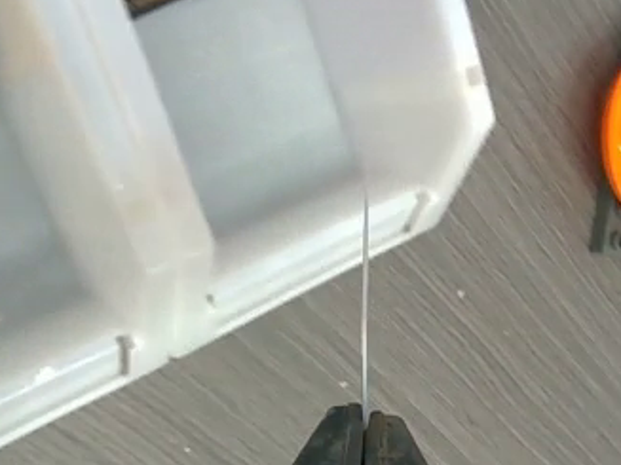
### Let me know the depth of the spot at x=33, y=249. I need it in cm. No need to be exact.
Roughly 28 centimeters.

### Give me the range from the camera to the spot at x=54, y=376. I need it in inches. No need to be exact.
Roughly 10 inches.

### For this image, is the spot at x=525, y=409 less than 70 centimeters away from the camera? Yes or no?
Yes.

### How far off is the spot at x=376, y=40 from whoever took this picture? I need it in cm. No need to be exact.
Roughly 30 centimeters.

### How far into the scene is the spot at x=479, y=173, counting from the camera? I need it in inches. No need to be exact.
Roughly 15 inches.

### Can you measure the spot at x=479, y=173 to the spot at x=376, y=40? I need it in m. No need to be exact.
Roughly 0.11 meters.

